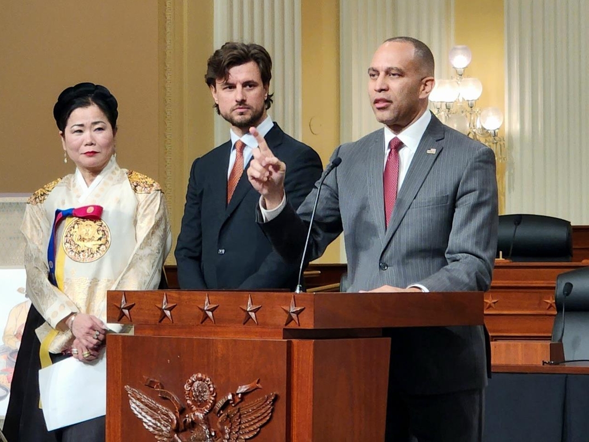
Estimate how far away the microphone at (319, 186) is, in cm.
413.1
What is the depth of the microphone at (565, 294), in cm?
745.6
